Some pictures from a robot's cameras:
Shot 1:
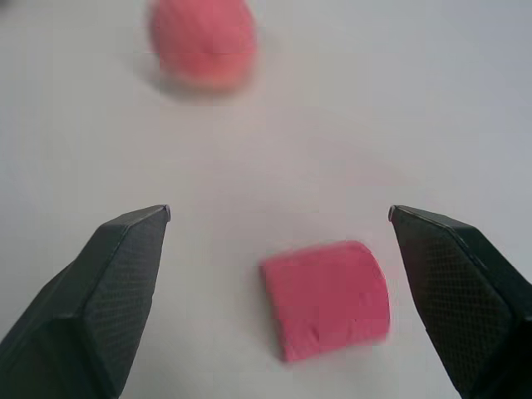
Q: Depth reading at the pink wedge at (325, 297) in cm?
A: Roughly 14 centimetres
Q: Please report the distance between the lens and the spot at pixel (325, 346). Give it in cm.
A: Roughly 13 centimetres
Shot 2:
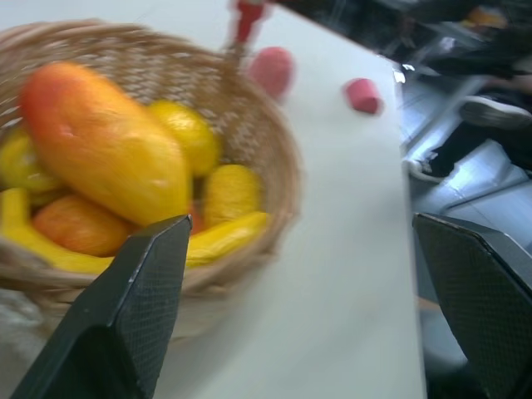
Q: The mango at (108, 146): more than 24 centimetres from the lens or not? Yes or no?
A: No
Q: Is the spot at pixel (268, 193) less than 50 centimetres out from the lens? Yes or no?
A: Yes
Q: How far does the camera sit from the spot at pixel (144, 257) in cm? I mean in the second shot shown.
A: Roughly 7 centimetres
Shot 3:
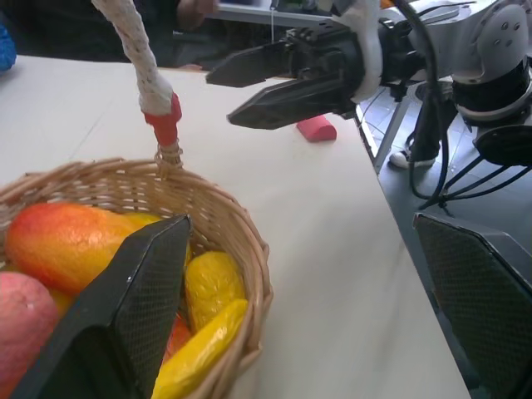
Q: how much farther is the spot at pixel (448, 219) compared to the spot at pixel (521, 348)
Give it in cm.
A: Roughly 3 centimetres
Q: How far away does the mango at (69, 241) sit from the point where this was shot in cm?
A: Roughly 21 centimetres
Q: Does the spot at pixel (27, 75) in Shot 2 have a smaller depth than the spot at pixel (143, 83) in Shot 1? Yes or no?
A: Yes
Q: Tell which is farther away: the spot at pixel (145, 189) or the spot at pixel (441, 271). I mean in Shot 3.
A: The spot at pixel (145, 189)
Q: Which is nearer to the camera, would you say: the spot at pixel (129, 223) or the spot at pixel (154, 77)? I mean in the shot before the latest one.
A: The spot at pixel (129, 223)
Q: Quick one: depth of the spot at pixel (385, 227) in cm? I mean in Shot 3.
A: Roughly 37 centimetres
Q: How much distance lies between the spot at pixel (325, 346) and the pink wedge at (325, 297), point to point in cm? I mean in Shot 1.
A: Roughly 2 centimetres
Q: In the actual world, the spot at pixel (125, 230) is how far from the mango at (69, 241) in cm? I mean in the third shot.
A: Roughly 3 centimetres
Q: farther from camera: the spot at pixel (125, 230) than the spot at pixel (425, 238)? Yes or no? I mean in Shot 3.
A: Yes
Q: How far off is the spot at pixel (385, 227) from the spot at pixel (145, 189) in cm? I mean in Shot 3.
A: Roughly 26 centimetres
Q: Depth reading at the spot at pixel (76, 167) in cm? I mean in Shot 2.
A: Roughly 17 centimetres
